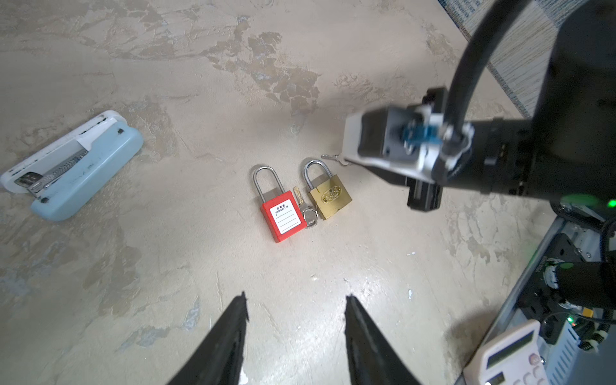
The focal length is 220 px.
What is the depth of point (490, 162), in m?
0.16
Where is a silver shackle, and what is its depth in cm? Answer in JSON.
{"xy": [315, 161], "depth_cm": 30.0}
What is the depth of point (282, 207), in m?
0.25
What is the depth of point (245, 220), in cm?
25.3
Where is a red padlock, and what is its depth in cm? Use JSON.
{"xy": [281, 211], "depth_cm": 24.8}
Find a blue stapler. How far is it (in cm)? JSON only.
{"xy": [67, 171], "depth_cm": 19.4}
